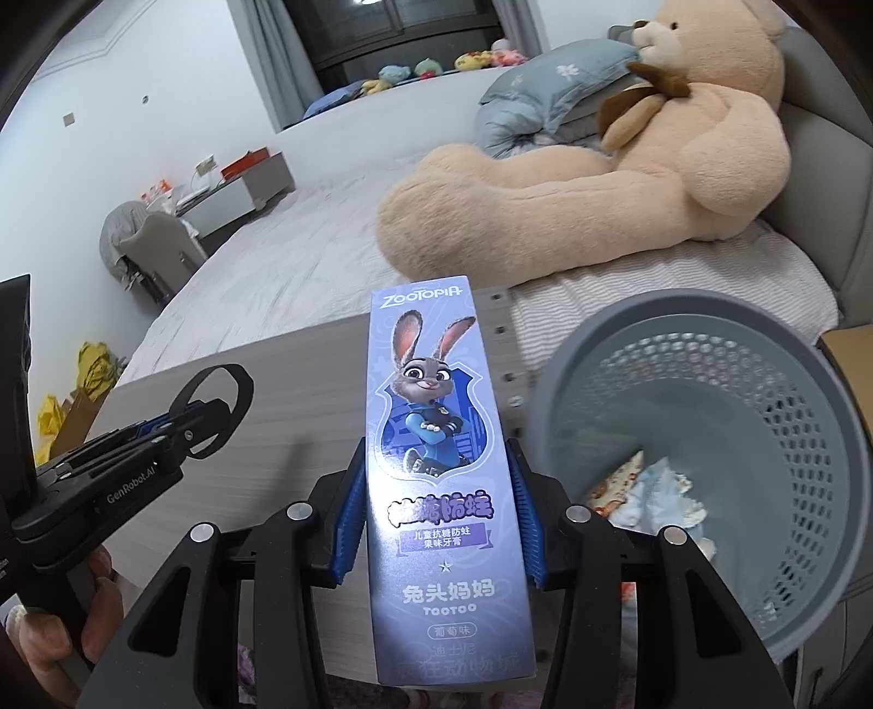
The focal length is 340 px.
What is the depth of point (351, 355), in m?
0.292
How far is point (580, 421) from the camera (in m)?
0.243
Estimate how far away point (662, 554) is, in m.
0.055
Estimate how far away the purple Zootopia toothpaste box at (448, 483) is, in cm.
9.8
